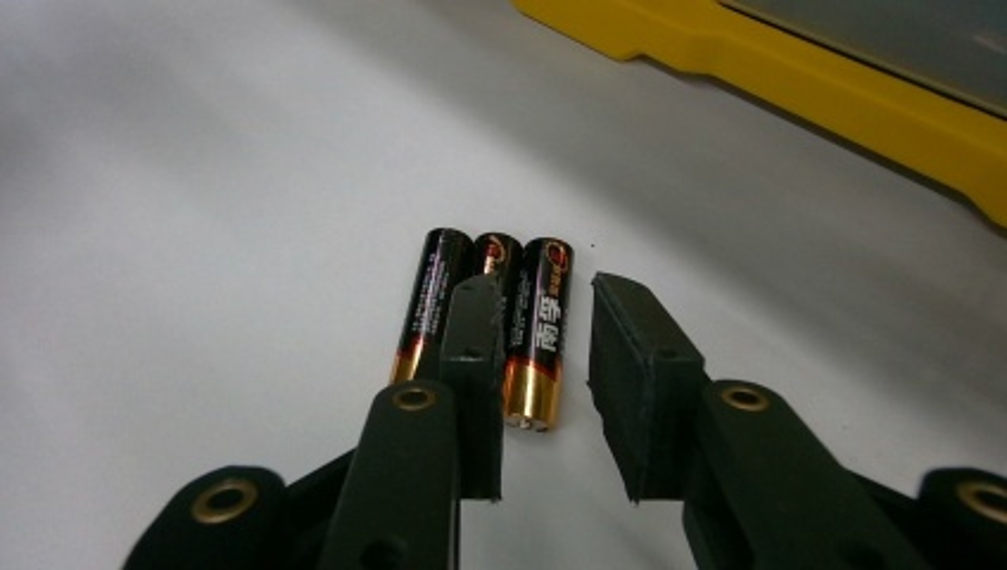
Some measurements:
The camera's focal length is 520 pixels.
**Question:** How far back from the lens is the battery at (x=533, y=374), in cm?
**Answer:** Somewhere near 12.3cm.

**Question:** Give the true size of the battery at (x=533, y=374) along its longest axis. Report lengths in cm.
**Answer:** Roughly 5.0cm at its longest.

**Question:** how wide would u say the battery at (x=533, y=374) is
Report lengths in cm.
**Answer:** Around 1.3cm, I'd say.

